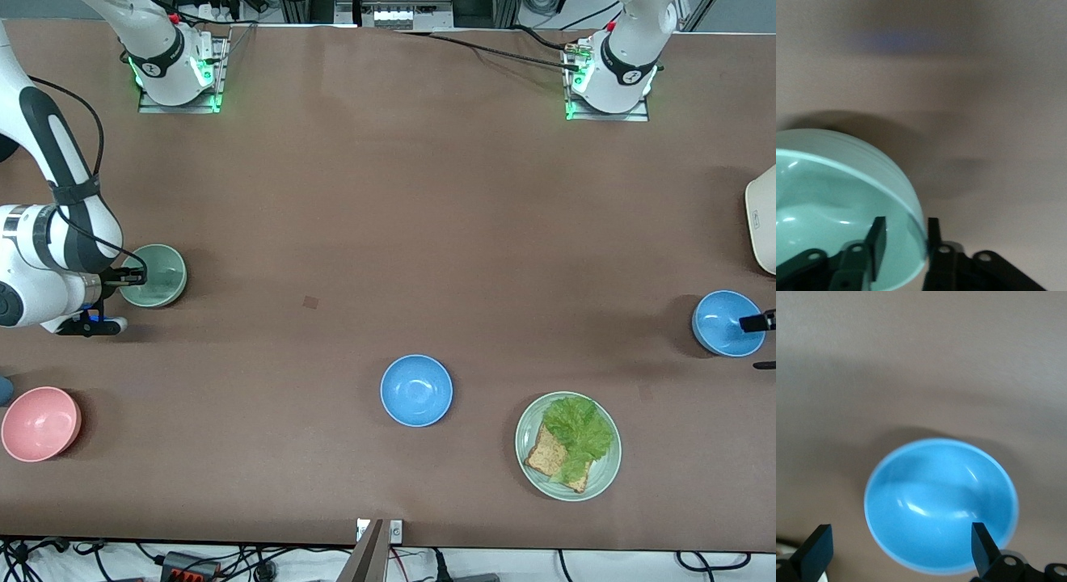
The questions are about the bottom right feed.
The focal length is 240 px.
1. Determine if the end effector, advanced 200 millimetres along its pointing direction, would still be short of the blue bowl located at [939, 503].
no
2. L/R offset to the blue bowl located at [939, 503] from the tips?
35 millimetres to the right
